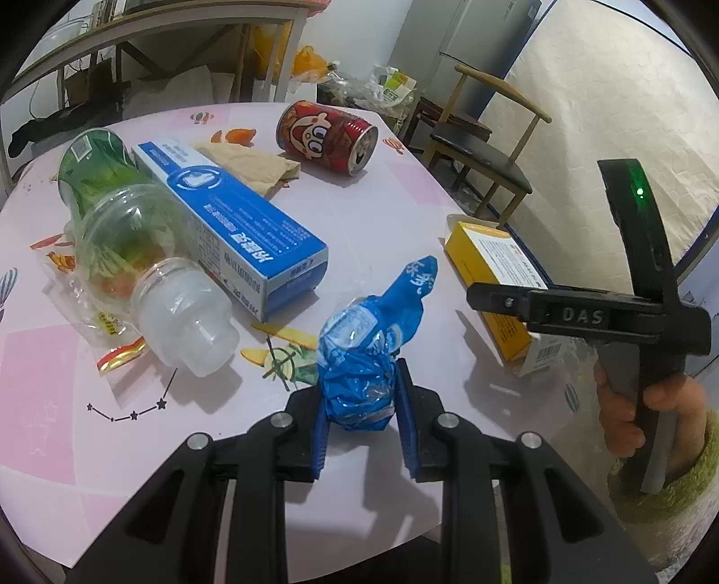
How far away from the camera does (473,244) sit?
0.654 ft

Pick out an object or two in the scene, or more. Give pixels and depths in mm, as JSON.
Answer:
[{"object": "pink table", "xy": [405, 189], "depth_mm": 291}]

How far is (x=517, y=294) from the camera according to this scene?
5.38 inches

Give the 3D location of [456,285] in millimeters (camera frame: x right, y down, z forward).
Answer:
(77, -13, 211)

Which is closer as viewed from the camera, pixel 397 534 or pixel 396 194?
pixel 397 534

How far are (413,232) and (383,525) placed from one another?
22.3 cm

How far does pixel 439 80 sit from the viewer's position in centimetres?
122.9

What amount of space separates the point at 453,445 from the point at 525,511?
0.029 m

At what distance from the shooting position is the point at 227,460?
6.3 centimetres

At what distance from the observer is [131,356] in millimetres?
97

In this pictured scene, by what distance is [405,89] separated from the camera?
130.0cm

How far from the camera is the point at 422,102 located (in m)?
1.144

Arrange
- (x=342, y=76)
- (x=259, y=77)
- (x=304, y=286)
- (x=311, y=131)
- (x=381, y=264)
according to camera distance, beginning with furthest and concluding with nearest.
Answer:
1. (x=342, y=76)
2. (x=259, y=77)
3. (x=311, y=131)
4. (x=381, y=264)
5. (x=304, y=286)

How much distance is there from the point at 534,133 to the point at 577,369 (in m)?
1.256

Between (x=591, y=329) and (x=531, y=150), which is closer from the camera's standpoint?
(x=591, y=329)

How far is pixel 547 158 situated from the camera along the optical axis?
1082 mm

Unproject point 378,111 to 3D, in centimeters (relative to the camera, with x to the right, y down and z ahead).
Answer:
(9.7, -99.4, 119.5)

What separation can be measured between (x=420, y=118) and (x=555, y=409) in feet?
4.901
